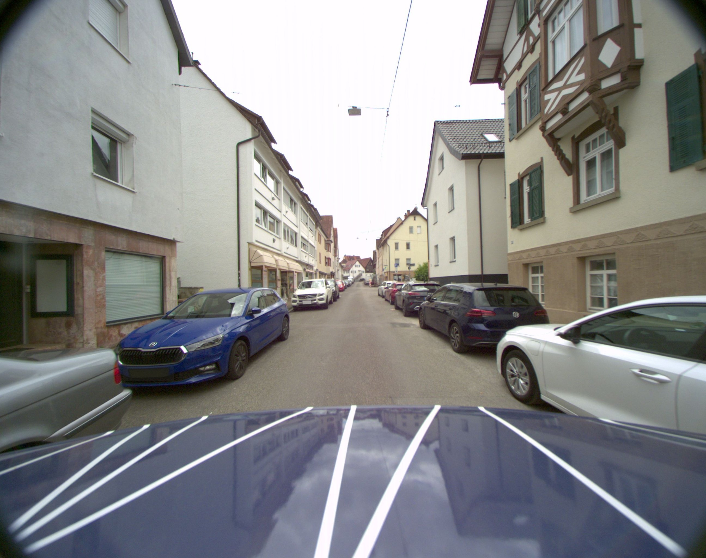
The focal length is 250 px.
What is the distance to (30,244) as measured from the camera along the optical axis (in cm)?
434

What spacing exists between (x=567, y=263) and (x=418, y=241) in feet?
132

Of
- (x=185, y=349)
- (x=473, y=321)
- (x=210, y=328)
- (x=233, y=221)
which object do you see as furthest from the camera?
(x=233, y=221)

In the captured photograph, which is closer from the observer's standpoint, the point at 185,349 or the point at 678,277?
the point at 185,349

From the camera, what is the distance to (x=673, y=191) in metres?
4.46

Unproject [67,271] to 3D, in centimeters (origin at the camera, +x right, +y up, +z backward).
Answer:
(-580, 20, -502)

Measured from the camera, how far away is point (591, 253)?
597 cm

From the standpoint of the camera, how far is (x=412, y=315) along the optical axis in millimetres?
11552

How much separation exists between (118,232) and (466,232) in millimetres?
13162

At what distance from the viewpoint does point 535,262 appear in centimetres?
795

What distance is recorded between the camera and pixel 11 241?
4.10 meters

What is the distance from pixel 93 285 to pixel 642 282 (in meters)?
11.4

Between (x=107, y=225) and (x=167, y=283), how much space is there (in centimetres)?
228

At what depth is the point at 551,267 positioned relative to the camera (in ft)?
24.0

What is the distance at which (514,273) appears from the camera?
9009 mm

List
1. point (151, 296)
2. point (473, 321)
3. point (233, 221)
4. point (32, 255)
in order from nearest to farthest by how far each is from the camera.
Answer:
point (473, 321) < point (32, 255) < point (151, 296) < point (233, 221)

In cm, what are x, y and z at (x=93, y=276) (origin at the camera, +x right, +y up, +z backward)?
(-564, 12, -535)

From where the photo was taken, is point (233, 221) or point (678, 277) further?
point (233, 221)

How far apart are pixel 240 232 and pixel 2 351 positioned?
881 centimetres

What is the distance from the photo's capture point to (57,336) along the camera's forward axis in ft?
16.5

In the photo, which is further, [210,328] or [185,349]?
[210,328]

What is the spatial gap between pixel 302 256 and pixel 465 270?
15.2 m

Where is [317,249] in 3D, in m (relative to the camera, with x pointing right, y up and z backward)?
(-5.10, 4.41, -34.15)
